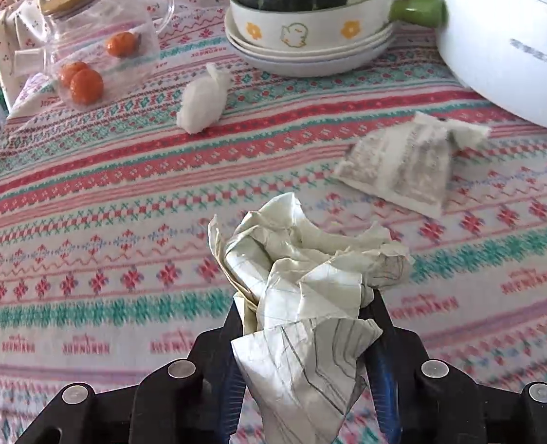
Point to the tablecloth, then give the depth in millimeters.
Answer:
(64, 216), 263 millimeters

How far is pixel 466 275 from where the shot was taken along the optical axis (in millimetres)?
176

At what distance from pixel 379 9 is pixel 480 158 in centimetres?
14.7

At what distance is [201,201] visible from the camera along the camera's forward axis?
0.797 feet

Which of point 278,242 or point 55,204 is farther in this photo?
point 55,204

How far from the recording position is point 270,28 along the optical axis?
0.811 feet

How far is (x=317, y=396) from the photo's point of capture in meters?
0.084

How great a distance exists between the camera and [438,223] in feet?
0.646

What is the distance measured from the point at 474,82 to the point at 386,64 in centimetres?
8.9

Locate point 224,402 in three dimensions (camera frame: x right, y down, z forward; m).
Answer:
(-0.012, 0.043, 0.073)

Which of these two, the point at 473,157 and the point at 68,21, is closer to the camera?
the point at 473,157

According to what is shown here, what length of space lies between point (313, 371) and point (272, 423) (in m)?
0.023

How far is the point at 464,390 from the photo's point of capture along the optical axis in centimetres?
6.4

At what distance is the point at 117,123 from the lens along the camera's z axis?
31.8 centimetres

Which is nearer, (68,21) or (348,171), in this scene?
(348,171)

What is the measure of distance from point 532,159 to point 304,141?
0.182 m

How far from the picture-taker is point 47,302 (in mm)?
221

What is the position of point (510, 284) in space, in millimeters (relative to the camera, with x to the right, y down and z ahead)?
(139, 40, 166)
